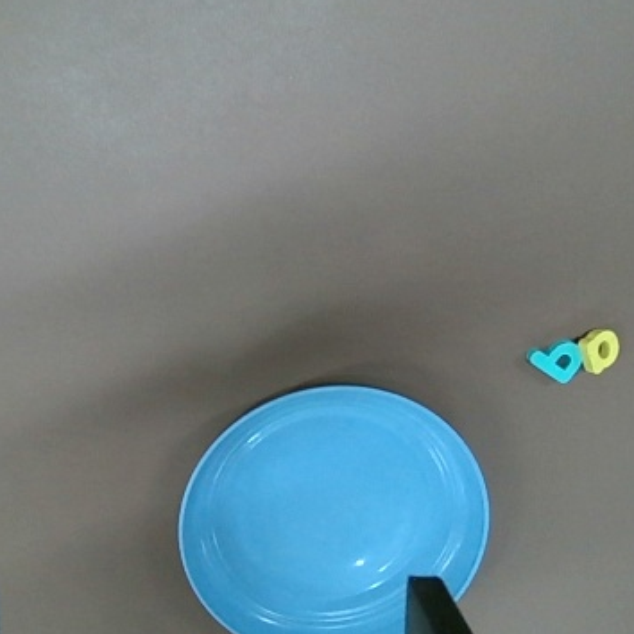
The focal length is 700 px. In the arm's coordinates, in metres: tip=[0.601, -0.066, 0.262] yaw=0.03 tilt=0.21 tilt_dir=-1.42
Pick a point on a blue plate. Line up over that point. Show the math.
Blue plate: at (339, 491)
Where the gripper would land: (217, 304)
Error right in the picture ≈ 0.075 m
Error up in the picture ≈ -0.126 m
Picture right, in the arm's axes = (cos(yaw), sin(yaw)) = (cos(0.03), sin(0.03)) = (1.000, 0.030)
Picture up, in the arm's axes = (-sin(yaw), cos(yaw)) = (-0.030, 1.000)
Move = error right × picture right + error up × picture up = 0.075 × (1.000, 0.030) + (-0.126) × (-0.030, 1.000) = (0.079, -0.124) m
Goal = tip + move = (0.601, -0.066) + (0.079, -0.124) = (0.680, -0.190) m
Distance to move = √(0.079² + (-0.124)²) = 0.147 m
Lined up before moving (within 0.02 m)? 0.147 ≥ 0.02, so no
